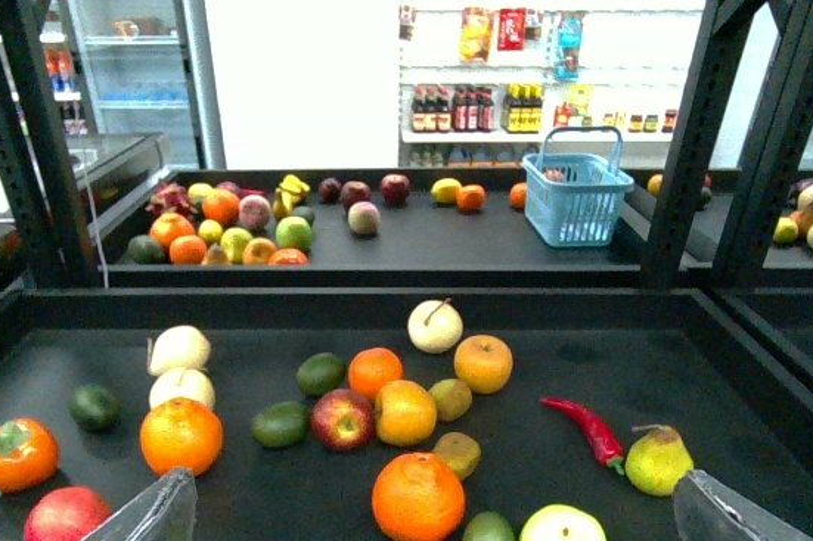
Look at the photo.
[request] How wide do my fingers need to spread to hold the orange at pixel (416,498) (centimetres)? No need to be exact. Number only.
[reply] 10
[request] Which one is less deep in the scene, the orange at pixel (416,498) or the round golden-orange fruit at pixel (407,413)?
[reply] orange
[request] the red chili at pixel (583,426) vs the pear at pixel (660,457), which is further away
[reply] red chili
